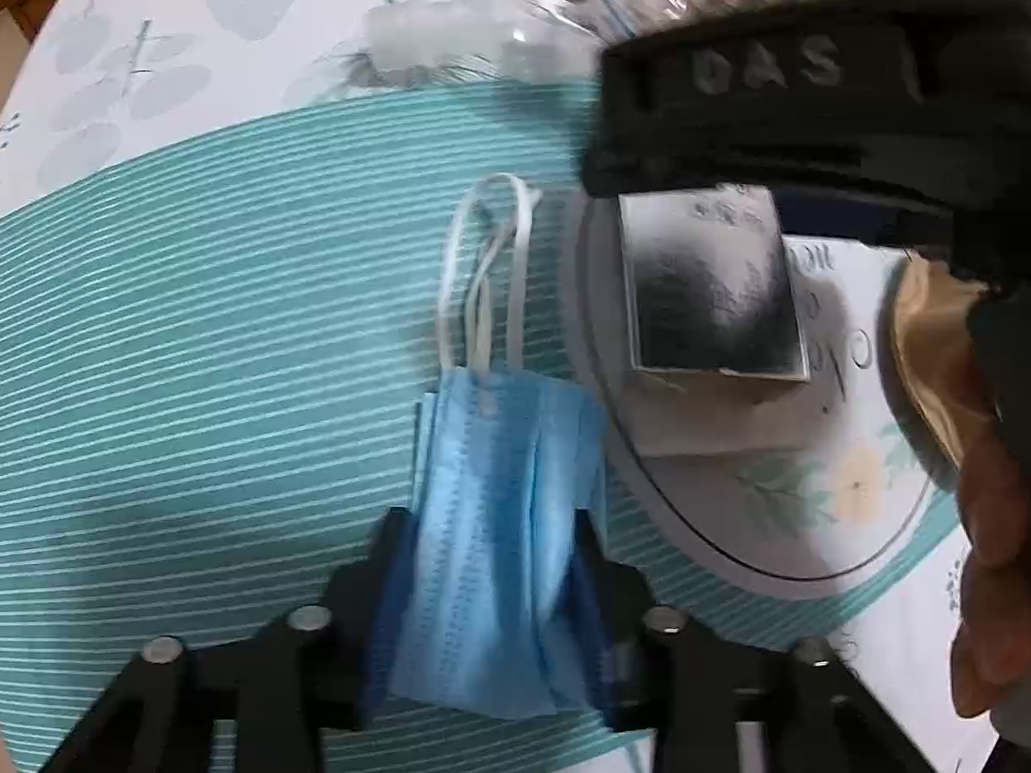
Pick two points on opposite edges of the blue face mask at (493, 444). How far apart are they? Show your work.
True size: about 4.7 cm
Edge pixels: (419, 435), (601, 457)
Apparent size = sqrt((601 - 419)^2 + (457 - 435)^2) = 183 px
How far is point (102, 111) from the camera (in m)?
0.15
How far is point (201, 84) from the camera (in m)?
0.16
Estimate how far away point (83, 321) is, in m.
0.13
